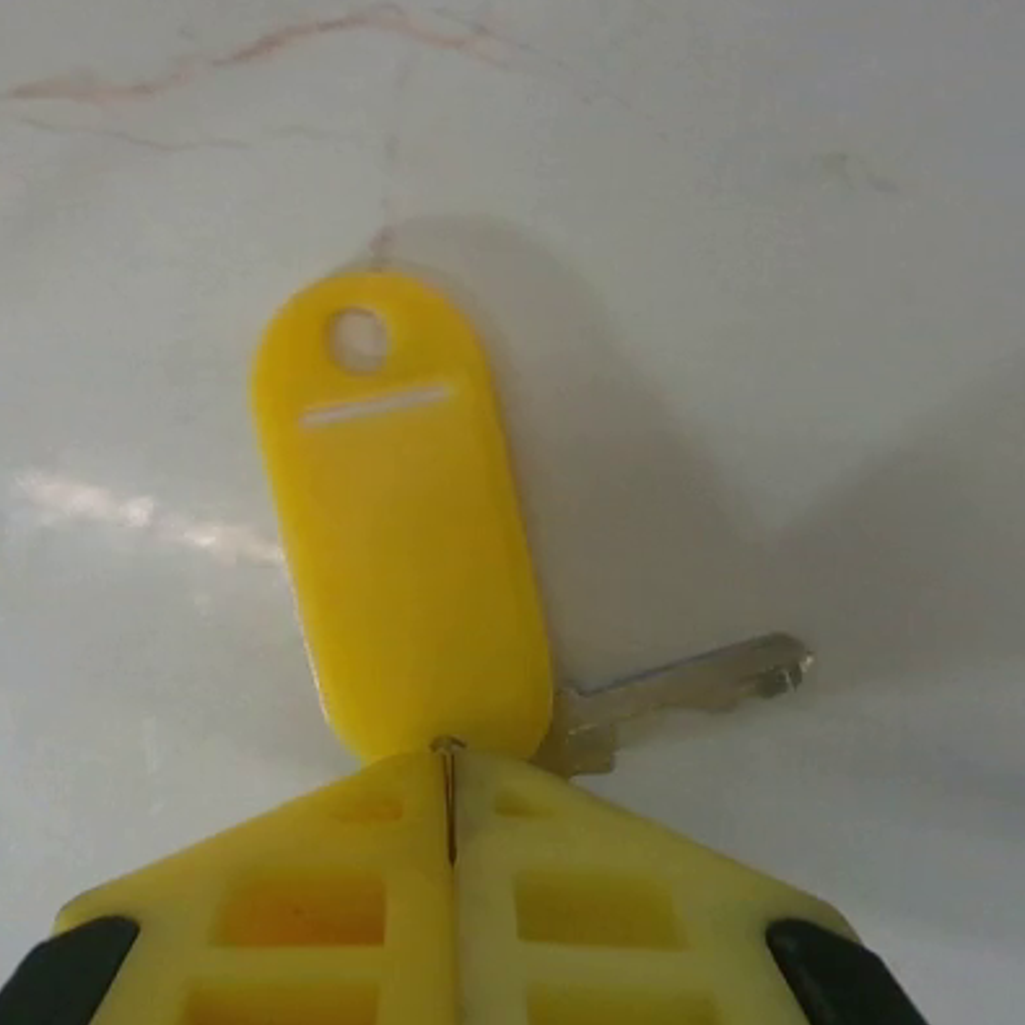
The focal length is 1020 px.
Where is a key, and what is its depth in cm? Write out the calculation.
Position in the image: (678, 688)
Opposite edges: (543, 741), (807, 671)
Size in pixels = √((807 - 543)² + (741 - 671)²) = 273 px
True size ≈ 2.5 cm
Depth = focal length · true size / size in pixels = 1020 · 2.5 / 273 = 9.3 cm
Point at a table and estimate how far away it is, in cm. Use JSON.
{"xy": [912, 133], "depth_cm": 7.9}
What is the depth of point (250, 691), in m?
0.105
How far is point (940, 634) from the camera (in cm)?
9.0
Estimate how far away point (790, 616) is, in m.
0.092
